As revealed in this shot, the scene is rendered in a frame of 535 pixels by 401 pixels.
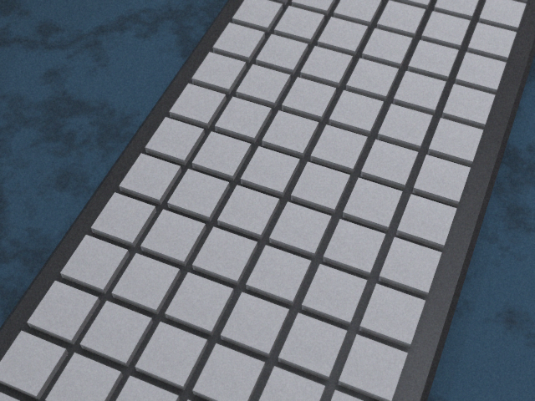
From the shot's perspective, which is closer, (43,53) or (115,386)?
(115,386)

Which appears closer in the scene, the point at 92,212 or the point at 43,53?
the point at 92,212

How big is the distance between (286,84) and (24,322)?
0.131m

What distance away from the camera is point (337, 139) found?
27.1 centimetres

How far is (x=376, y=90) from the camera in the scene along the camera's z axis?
0.285m

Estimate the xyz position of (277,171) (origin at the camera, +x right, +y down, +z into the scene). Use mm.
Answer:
(3, -10, 263)

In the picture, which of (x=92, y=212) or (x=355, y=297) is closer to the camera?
(x=355, y=297)

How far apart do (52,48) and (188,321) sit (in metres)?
0.160

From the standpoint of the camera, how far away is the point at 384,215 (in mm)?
251

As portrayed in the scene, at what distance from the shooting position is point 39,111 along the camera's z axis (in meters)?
0.305

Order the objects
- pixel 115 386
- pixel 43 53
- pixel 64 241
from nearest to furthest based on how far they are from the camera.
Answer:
pixel 115 386 < pixel 64 241 < pixel 43 53

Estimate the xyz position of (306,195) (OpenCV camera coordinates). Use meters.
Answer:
(0.013, -0.002, 0.257)

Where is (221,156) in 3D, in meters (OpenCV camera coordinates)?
(-0.016, -0.016, 0.268)

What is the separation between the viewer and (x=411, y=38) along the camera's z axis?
0.992 ft

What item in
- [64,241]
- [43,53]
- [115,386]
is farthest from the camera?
[43,53]

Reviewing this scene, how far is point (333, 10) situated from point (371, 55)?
3.4 cm

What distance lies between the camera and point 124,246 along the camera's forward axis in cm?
24.9

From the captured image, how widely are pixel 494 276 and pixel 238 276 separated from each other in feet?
0.291

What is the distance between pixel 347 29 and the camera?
1.004 feet

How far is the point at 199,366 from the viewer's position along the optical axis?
0.224 meters

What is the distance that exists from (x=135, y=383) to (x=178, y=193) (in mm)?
69

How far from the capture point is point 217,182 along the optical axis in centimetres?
26.1
